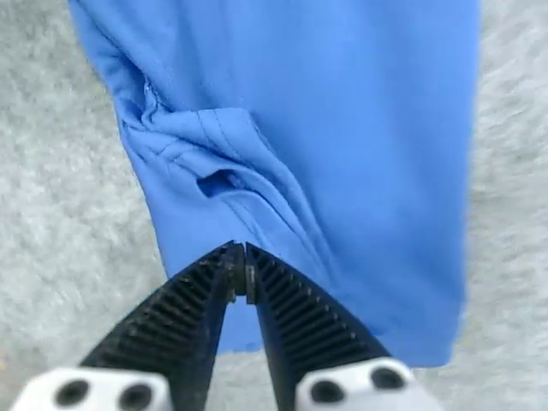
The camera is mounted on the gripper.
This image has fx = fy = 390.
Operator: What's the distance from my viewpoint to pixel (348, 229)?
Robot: Around 17.5 centimetres.
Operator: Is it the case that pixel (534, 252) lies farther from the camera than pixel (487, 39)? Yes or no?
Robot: Yes.
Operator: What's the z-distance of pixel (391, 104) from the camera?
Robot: Around 15.7 centimetres.
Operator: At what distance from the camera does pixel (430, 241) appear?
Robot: Around 17.6 centimetres.
